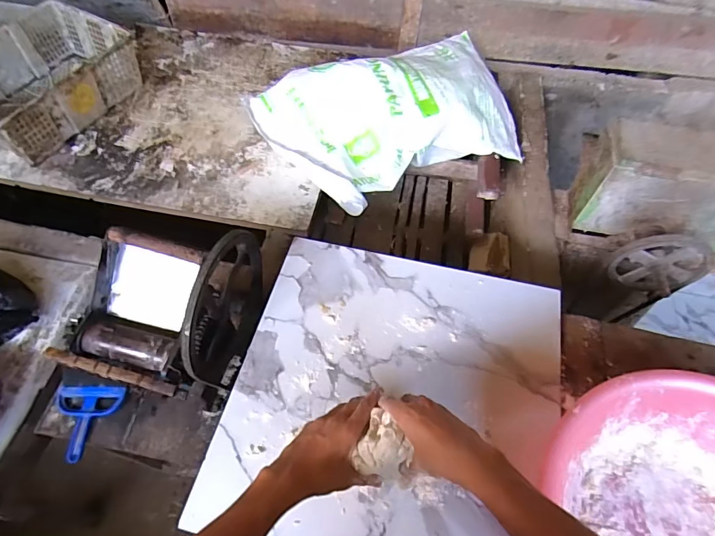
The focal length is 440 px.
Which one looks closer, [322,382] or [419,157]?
[322,382]

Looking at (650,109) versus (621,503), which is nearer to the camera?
(621,503)

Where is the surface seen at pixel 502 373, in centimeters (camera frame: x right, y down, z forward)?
(23.1, 16.8, 69.6)

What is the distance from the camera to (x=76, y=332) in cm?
71.3

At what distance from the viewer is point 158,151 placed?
4.174ft

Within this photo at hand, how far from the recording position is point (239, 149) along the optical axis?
4.187ft

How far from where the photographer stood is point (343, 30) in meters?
1.570

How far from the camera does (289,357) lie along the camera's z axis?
0.713m

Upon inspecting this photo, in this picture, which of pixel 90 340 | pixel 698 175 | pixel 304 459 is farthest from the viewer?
pixel 698 175

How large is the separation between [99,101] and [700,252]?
1.617 metres

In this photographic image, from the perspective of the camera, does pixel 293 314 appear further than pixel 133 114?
No

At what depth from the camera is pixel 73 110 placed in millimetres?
1253

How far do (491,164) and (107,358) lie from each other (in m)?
0.979

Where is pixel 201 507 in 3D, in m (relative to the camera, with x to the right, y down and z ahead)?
(-0.213, 0.328, 0.598)

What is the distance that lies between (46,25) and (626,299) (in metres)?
1.948

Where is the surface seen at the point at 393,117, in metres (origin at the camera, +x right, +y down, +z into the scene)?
(0.092, -0.384, 1.115)

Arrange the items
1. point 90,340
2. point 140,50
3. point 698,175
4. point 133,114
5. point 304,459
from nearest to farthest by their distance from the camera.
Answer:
point 304,459 → point 90,340 → point 698,175 → point 133,114 → point 140,50

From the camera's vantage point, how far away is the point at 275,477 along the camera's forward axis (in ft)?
1.506

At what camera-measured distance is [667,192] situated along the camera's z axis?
94.2 cm

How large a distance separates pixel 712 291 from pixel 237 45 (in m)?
2.037

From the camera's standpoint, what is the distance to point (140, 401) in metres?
0.895

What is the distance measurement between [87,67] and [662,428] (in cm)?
156.1

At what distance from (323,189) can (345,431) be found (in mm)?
772
